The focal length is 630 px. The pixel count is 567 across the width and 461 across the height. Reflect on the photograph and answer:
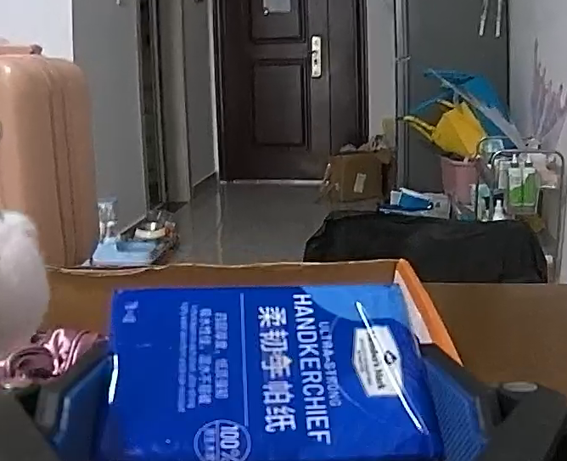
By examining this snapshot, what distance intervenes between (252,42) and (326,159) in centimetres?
107.9

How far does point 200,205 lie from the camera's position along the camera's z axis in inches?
171.03

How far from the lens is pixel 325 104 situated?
4.792 metres

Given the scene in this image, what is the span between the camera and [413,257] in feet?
4.138

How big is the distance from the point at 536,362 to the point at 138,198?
329.3cm

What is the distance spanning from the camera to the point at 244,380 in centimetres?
11.9

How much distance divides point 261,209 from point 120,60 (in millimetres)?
1439

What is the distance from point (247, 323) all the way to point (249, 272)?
0.351m

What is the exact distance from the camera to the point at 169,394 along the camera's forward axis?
0.115 metres

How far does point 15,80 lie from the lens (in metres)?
0.503

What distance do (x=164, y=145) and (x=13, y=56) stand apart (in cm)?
353.5

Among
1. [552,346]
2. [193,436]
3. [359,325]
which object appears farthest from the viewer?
[552,346]

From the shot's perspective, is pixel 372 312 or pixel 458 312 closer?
pixel 372 312

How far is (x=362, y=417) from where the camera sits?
0.113m

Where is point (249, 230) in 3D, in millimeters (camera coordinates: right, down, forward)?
(-202, 1, 3720)

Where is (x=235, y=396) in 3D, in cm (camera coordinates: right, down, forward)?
(-0.9, 3.1, 11.6)

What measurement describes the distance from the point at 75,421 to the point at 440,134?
2.708 metres

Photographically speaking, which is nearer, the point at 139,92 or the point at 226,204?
the point at 139,92

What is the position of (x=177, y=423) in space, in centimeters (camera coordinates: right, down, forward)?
(-1.9, 3.5, 11.0)

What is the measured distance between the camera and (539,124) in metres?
2.256

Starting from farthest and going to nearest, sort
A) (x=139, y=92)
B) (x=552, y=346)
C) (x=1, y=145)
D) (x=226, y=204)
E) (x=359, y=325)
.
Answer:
(x=226, y=204) > (x=139, y=92) > (x=1, y=145) > (x=552, y=346) > (x=359, y=325)

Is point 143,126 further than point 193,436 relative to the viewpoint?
Yes

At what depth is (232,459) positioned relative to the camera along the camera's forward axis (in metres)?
0.105
